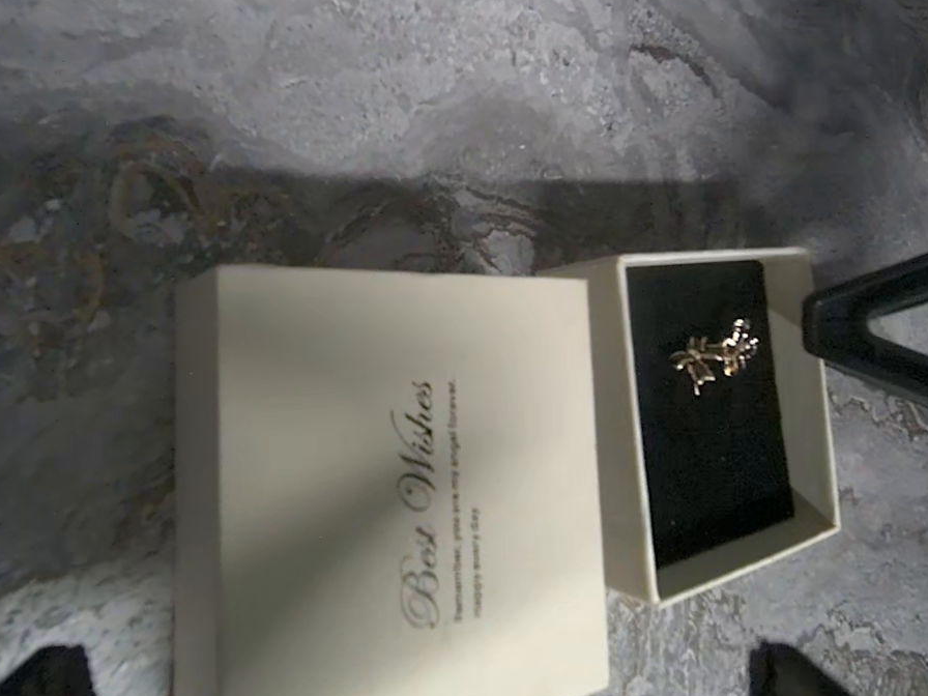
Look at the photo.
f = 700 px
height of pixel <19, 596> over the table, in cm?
0.0 cm
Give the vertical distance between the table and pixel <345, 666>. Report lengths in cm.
3.5 cm
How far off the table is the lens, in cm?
14.6 cm
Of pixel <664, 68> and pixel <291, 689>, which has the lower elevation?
pixel <664, 68>
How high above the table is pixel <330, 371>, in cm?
3.5 cm
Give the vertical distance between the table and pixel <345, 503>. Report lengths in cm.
3.5 cm
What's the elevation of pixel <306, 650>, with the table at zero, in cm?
3.5 cm
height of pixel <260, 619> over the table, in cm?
3.6 cm
